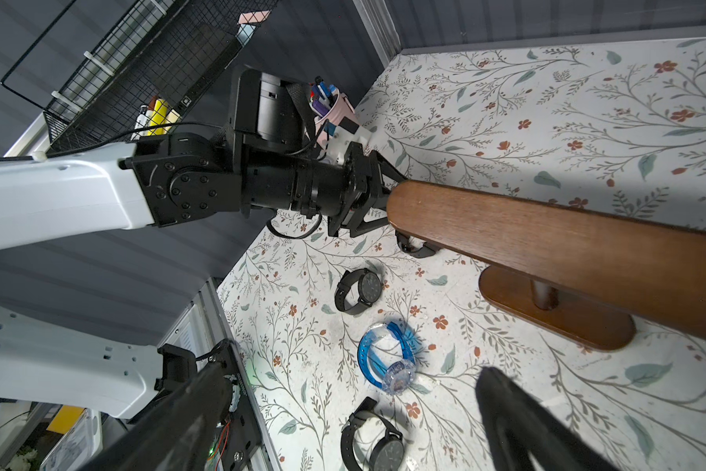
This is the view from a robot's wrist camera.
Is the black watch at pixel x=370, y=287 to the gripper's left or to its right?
right
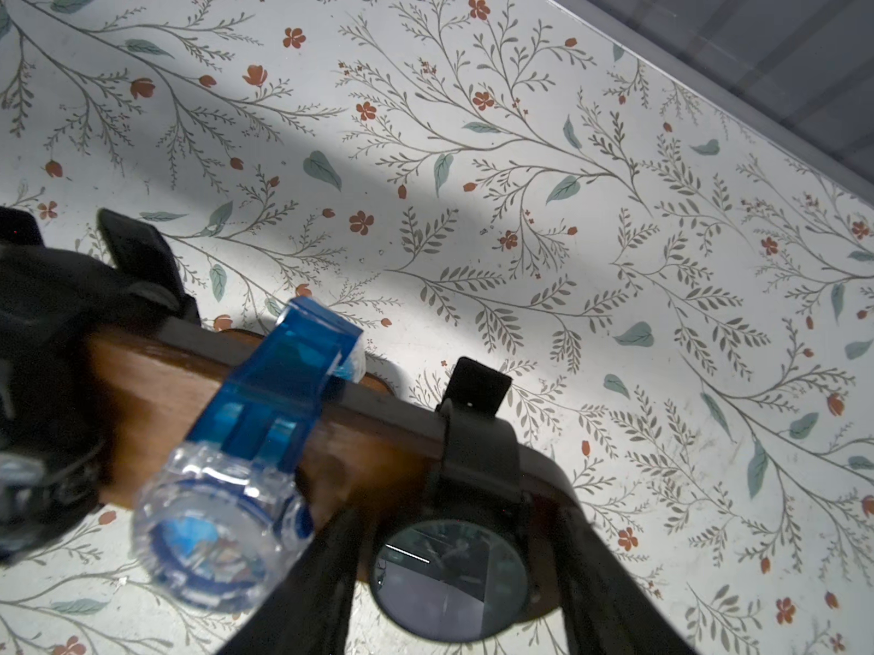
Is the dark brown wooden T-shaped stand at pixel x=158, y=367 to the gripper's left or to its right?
left
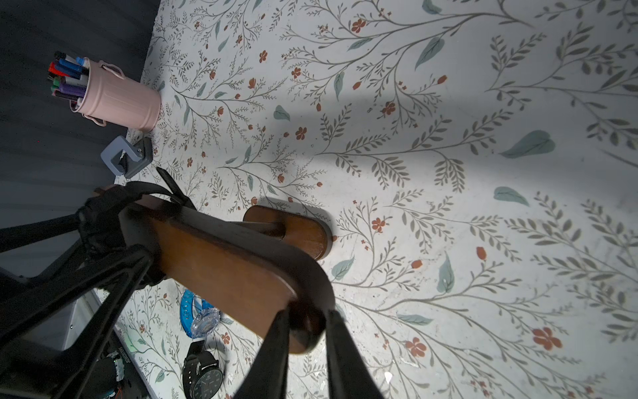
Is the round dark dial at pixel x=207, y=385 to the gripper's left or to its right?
left
